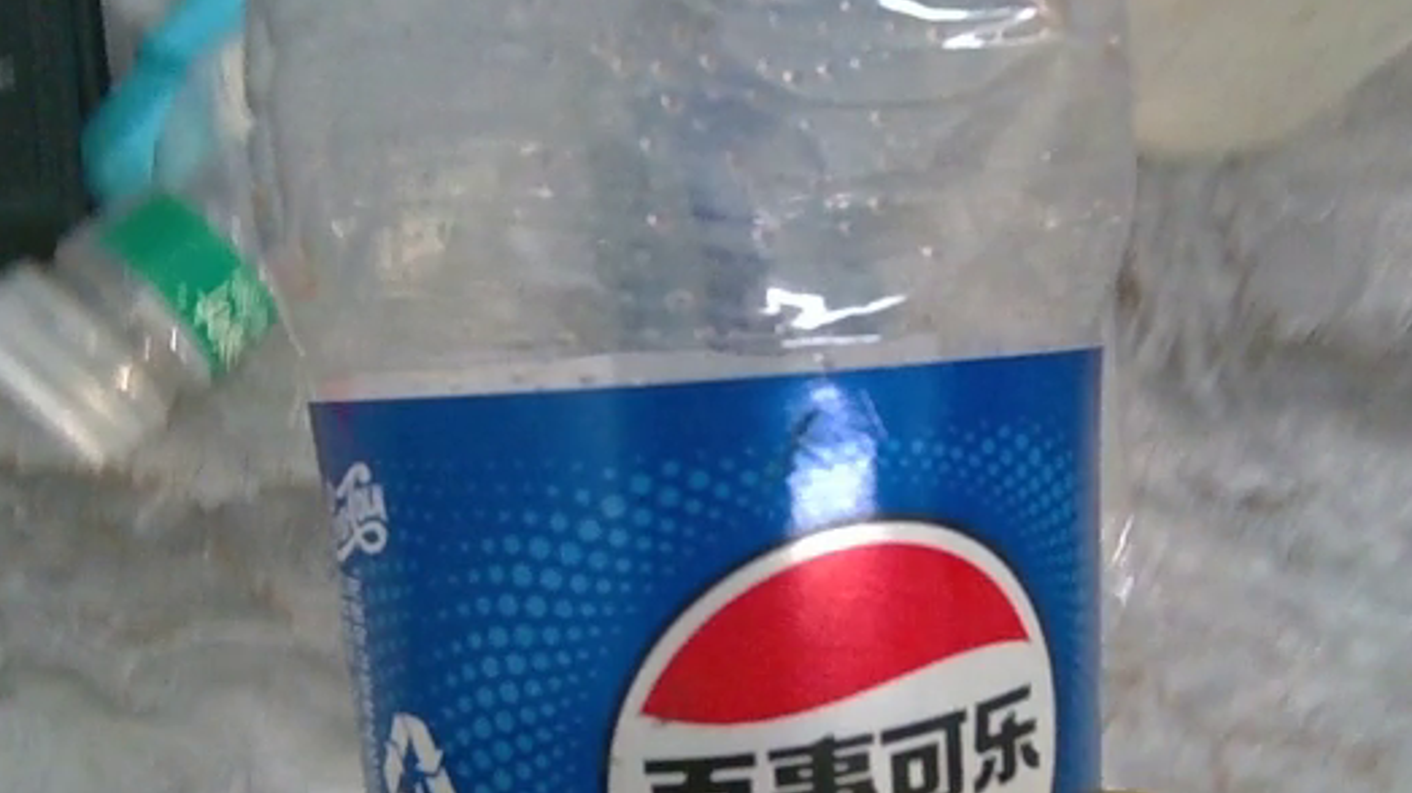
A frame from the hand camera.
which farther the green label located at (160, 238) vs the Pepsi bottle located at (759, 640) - The green label.
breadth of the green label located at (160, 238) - 1.7 cm.
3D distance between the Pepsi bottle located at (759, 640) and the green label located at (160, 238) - 20.7 cm.
